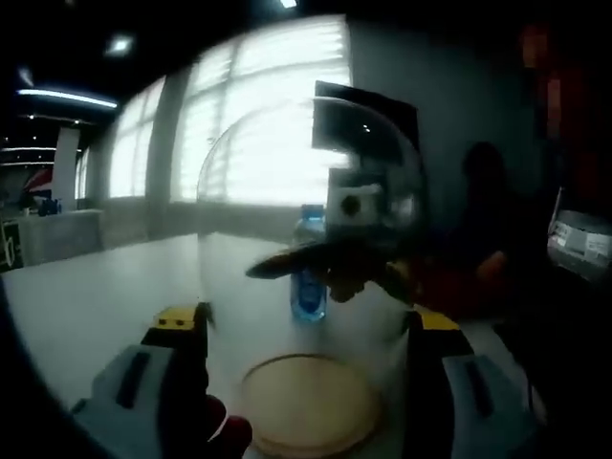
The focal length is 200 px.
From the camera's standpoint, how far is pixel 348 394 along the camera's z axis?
16.7 centimetres

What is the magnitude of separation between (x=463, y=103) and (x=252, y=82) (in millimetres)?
1654

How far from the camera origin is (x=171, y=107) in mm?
1627

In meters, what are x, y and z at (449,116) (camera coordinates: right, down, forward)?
(0.910, -0.719, 0.975)

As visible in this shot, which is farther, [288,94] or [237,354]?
[288,94]

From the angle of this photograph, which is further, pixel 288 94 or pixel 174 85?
pixel 174 85

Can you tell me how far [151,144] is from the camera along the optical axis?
173.5cm

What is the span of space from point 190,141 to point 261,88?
2.755 feet

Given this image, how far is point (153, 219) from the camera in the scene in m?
1.773

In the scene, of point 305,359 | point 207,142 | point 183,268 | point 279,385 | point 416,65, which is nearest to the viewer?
point 279,385

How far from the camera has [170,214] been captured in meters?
1.699

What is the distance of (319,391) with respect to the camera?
172 millimetres

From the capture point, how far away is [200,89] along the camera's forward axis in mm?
1510

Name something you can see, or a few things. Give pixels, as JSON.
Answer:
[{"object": "white counter", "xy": [87, 306]}, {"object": "dark person", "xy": [483, 229]}, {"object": "clear glass dome cover", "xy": [306, 220]}, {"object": "small blue plastic bottle", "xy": [309, 298]}]

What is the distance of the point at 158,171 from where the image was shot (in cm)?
171.6

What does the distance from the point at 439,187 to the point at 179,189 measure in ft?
7.055

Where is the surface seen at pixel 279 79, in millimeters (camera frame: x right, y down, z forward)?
(-263, -1154, 1306)

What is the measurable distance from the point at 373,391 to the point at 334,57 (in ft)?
5.908
